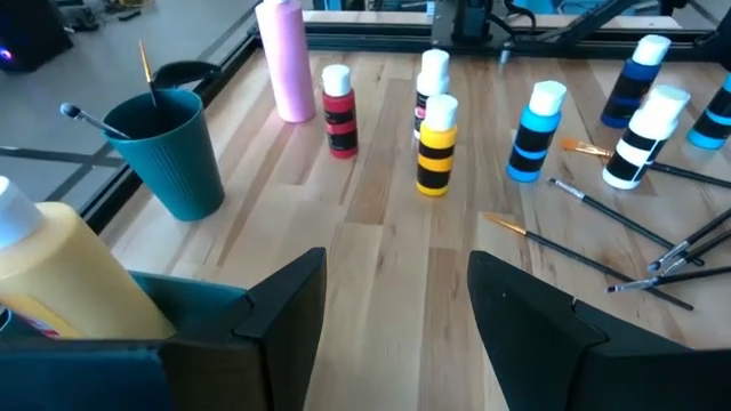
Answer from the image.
Using only one horizontal arrow key, which one, right or left, walks a crosshair from the teal cup onto the paintbrush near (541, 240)?
right
If a wiper moved rightward across the whole photo, which would it pass later, the teal cup or the paintbrush?
the paintbrush
